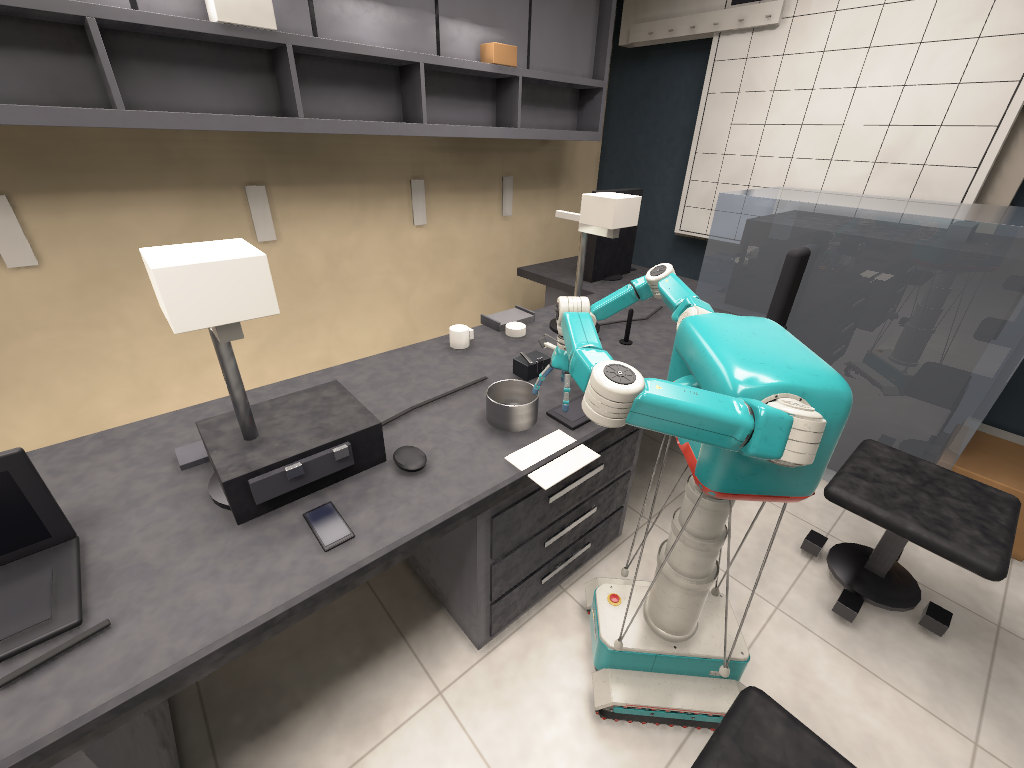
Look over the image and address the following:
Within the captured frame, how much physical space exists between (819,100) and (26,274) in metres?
4.218

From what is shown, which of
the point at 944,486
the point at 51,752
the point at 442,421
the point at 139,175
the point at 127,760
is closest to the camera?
the point at 51,752

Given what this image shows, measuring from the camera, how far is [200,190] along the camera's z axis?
2278mm

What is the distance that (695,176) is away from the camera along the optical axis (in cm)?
331.9

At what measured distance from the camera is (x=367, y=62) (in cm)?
231.9

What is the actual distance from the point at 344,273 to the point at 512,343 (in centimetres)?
147.0

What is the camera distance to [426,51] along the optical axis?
2.383m

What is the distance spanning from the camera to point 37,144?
6.133 feet

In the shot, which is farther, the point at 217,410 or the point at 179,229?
the point at 179,229

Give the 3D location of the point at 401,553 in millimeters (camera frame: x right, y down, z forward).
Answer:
(-269, 412, 1085)

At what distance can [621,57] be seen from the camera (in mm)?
3623

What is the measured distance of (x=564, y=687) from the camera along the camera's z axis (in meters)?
1.506

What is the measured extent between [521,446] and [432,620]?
0.826m

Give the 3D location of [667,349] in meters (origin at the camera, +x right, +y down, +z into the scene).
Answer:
(0.734, -0.163, 2.106)

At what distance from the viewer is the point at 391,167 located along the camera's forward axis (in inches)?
112.70

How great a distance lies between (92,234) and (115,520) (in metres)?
1.725

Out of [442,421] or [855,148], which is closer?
[442,421]

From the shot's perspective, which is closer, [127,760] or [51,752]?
[51,752]

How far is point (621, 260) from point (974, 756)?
9.085ft

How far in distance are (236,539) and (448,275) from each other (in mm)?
2696

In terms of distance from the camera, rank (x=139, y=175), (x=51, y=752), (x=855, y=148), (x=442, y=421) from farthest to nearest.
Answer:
(x=855, y=148)
(x=139, y=175)
(x=442, y=421)
(x=51, y=752)

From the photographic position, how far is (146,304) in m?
2.313

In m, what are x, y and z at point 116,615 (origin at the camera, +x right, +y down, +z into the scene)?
(-0.790, 0.463, 0.892)
